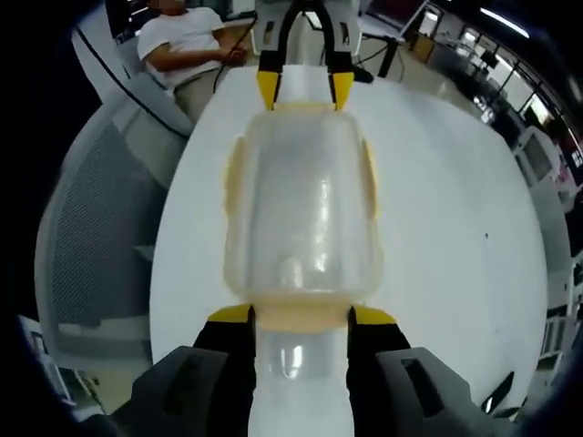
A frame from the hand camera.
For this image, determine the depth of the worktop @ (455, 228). Maybe 25.0 centimeters.
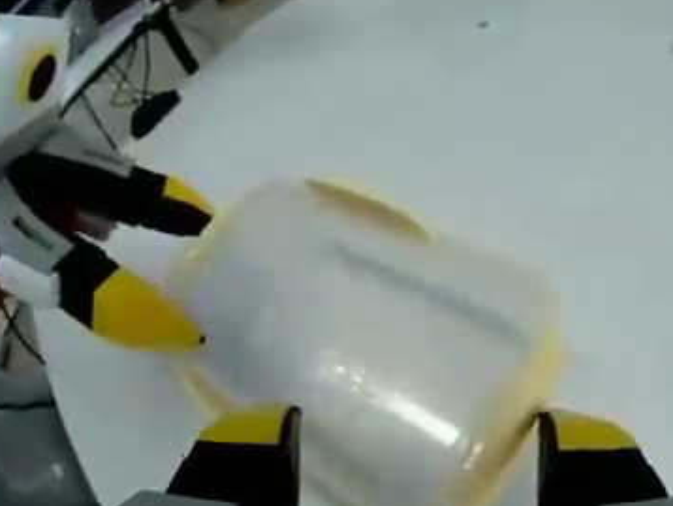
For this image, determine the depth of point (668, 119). Maybe 20.6 centimeters.
